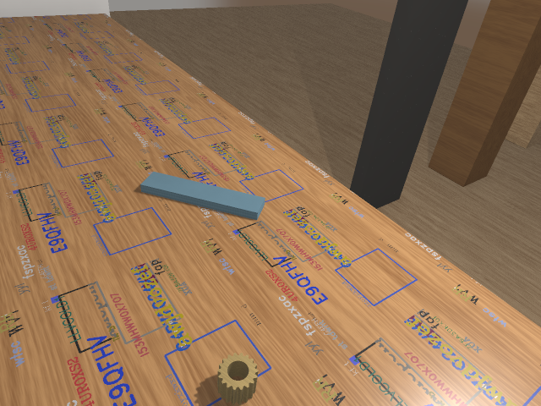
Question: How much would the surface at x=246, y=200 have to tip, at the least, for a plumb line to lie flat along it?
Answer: roughly 90°

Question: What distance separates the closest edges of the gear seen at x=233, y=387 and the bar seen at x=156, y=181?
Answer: roughly 17 cm

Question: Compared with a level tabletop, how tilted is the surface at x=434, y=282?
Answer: roughly 0°

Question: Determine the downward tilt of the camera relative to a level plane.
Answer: roughly 36°

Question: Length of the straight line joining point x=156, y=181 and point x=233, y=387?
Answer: roughly 25 cm

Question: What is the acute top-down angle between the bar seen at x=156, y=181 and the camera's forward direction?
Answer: roughly 79°

